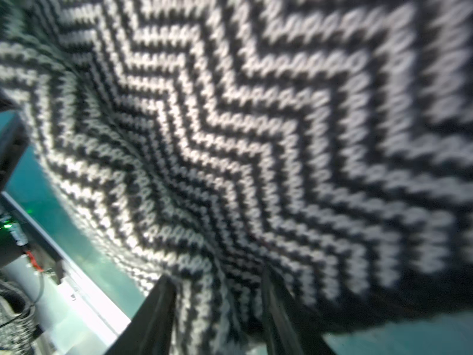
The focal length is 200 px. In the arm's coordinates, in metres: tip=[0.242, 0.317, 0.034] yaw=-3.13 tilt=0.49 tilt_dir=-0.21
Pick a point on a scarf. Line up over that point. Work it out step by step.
Scarf: pixel (237, 139)
Where the gripper would land: (224, 283)
Offset right in the image: about 0.000 m
Offset up in the image: about 0.063 m
Image right, in the arm's axes = (cos(yaw), sin(yaw)) = (cos(-3.13), sin(-3.13)) = (-1.000, -0.012)
Image up, in the arm's axes = (-sin(yaw), cos(yaw)) = (0.012, -1.000)
Move = offset right * image right + offset up * image up = 0.000 * (-1.000, -0.012) + 0.063 * (0.012, -1.000) = (0.001, -0.063) m
Goal = tip + move = (0.242, 0.317) + (0.001, -0.063) = (0.243, 0.254) m
Length of the move = sqrt(0.001^2 + (-0.063)^2) = 0.063 m
Lined up before moving (within 0.02 m)? 0.063 >= 0.02, so no
